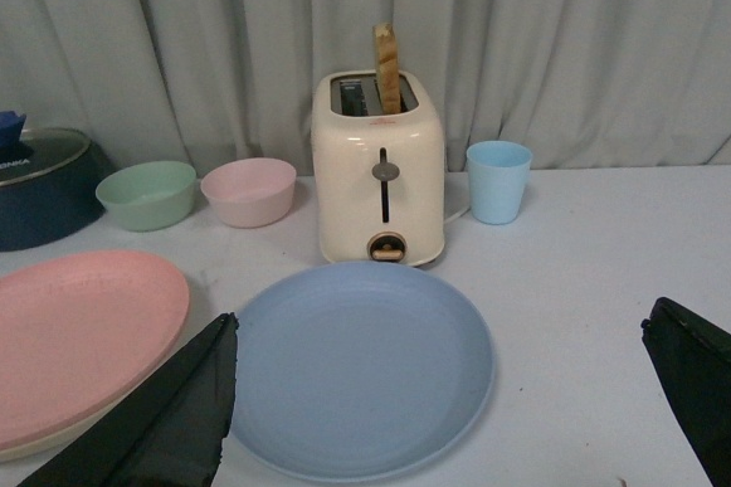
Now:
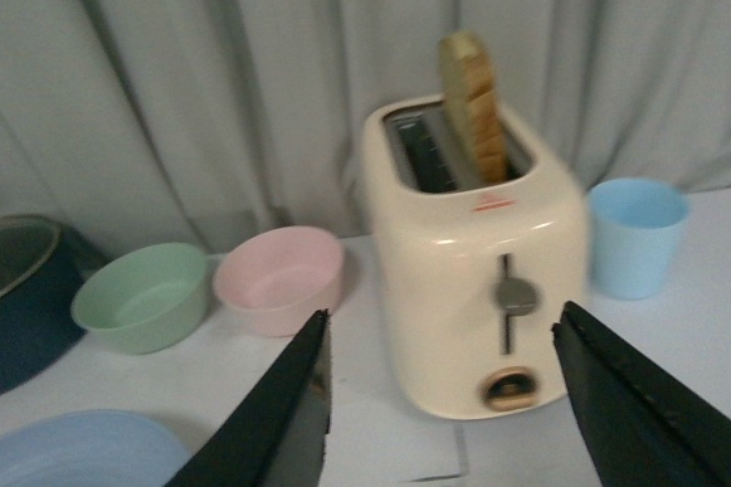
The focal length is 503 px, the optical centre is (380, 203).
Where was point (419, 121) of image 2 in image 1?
[358, 85]
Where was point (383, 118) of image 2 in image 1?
[332, 79]
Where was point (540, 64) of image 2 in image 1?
[444, 54]
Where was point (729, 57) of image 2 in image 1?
[579, 66]
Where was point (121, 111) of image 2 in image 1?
[148, 56]
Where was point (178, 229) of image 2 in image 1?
[176, 154]
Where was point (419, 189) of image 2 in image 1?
[341, 114]
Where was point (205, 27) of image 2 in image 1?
[217, 2]
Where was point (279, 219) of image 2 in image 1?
[254, 155]
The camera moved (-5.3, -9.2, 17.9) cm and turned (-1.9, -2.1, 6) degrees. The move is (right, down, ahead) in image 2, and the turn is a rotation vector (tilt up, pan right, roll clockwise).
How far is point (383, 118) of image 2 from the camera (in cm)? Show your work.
Match in image 1: (332, 79)
Lens distortion: small
Without the rotation = (332, 79) rotated by (1.9, 2.1, -6) degrees = (337, 66)
Disparity in y = 66 - 118 = -52 px
Pixels from centre = 66 - 203 = -137 px
Depth = (focal length * move down - pixels from centre * move ahead) / disparity = (503 * (-9.2) - (-137) * 17.9) / (-52) = (-4627.6 - (-2452.3)) / (-52) = -2175.3 / (-52) = 41.8 cm
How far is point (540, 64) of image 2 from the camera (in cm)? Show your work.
Match in image 1: (444, 54)
Lens distortion: small
Without the rotation = (444, 54) rotated by (1.9, 2.1, -6) degrees = (446, 28)
Disparity in x = 446 - 540 = -94 px
Pixels from centre = 446 - 380 = 66 px
Depth = (focal length * move right - pixels from centre * move ahead) / disparity = (503 * (-5.3) - 66 * 17.9) / (-94) = (-2665.9 - 1181.4) / (-94) = -3847.3 / (-94) = 40.9 cm
